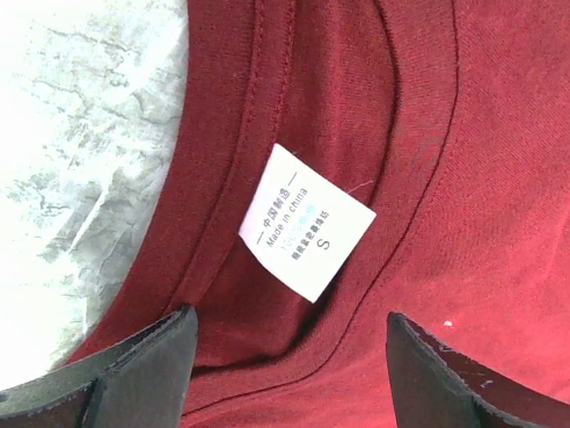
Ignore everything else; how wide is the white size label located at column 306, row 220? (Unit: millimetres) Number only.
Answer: 32
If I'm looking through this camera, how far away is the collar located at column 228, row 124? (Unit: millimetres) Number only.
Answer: 119
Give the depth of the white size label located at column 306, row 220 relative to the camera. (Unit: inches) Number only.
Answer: 4.9
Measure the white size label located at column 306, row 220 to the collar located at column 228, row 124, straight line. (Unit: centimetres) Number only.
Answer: 3.3
